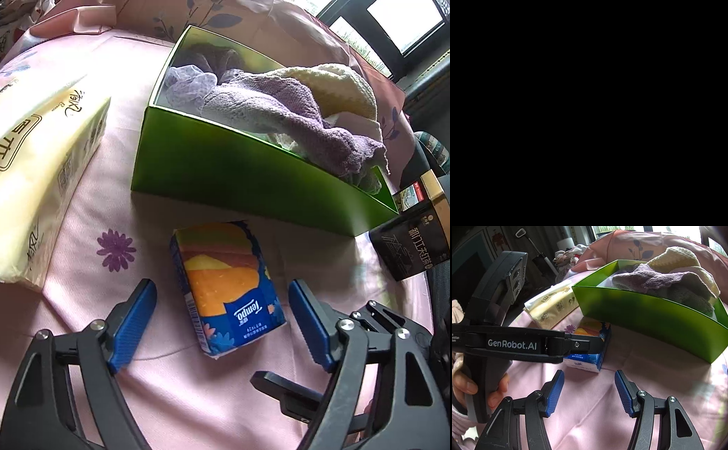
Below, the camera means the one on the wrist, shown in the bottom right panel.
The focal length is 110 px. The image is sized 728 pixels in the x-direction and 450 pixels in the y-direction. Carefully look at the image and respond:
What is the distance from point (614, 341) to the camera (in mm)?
168

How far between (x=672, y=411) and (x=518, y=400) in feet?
0.38

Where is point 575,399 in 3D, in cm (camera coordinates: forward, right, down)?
(12.1, -1.8, 7.6)

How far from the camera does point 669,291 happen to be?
10.2cm

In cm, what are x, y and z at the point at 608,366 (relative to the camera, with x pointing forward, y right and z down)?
(14.3, 2.5, 3.8)

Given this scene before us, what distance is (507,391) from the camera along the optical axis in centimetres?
14.4

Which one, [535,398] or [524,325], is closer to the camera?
[535,398]

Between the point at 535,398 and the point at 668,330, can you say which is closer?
the point at 535,398

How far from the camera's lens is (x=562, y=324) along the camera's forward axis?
230 mm

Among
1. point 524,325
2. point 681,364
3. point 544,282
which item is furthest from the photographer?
point 544,282

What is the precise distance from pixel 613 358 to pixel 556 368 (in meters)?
0.09

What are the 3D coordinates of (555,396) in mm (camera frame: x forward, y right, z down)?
(83, -31, 50)

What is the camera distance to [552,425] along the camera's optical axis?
0.10 m

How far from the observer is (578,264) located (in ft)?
1.46

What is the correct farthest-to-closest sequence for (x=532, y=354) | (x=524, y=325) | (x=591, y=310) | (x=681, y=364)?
1. (x=524, y=325)
2. (x=591, y=310)
3. (x=681, y=364)
4. (x=532, y=354)

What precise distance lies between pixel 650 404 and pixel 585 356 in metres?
0.09

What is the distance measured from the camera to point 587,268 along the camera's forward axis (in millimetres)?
439

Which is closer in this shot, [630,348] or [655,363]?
[655,363]

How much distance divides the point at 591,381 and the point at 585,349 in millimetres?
55

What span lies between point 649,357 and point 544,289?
81.38 inches

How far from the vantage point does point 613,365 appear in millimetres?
142

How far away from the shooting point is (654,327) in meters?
0.14

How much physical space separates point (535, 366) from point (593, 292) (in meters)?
0.16
